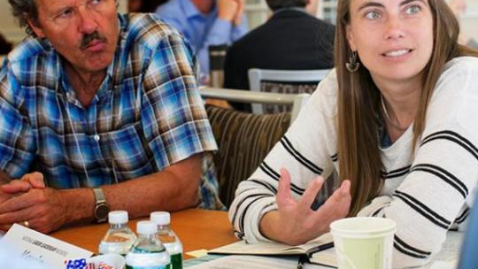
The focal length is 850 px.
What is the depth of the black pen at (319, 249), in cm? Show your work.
Edge pixels: (308, 253), (333, 243)
Actual size across the view ≈ 4.8 cm
Size in pixels = √((333 - 308)² + (253 - 243)²) = 27 px
Depth = focal length × actual size / size in pixels = 850 × 4.8 / 27 = 151.1 cm
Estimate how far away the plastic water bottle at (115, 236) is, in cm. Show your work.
Edge pixels: (122, 210), (122, 256)
Actual size across the view ≈ 7.9 cm
Size in pixels = 256 - 210 = 46 px
Depth = focal length × actual size / size in pixels = 850 × 7.9 / 46 = 146.0 cm
